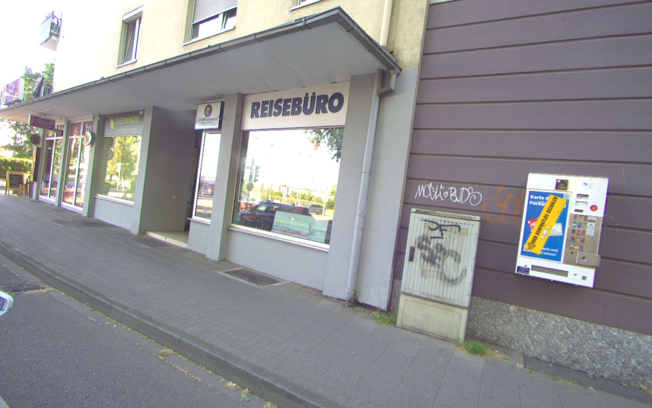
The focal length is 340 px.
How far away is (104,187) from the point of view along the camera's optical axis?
10882 mm

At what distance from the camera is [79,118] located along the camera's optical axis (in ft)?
38.0

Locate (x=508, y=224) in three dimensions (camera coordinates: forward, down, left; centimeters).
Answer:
(379, 12, -205)

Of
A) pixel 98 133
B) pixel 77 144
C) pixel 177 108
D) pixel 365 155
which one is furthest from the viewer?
pixel 77 144

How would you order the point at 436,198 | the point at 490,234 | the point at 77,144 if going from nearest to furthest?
the point at 490,234, the point at 436,198, the point at 77,144

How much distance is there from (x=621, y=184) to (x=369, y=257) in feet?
9.11

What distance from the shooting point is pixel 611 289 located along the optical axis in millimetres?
3327

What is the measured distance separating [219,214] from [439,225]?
4.37 meters

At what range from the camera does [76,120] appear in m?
12.0

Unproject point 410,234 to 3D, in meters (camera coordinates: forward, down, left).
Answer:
(4.19, 0.26, -1.04)

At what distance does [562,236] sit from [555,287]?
586 millimetres

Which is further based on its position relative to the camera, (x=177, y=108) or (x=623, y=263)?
(x=177, y=108)

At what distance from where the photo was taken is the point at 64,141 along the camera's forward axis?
12450 mm

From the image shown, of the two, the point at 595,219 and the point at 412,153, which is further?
the point at 412,153

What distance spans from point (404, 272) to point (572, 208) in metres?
1.91

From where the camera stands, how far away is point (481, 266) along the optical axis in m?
3.87

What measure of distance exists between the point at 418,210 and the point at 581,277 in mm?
1767

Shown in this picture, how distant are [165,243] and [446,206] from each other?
6529 millimetres

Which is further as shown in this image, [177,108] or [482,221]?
[177,108]

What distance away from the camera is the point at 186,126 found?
9.16m

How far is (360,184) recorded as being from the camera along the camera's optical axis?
15.4ft

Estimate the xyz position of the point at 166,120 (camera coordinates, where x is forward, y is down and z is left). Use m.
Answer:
(8.71, -2.31, 4.19)

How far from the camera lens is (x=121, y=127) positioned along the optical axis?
32.0ft
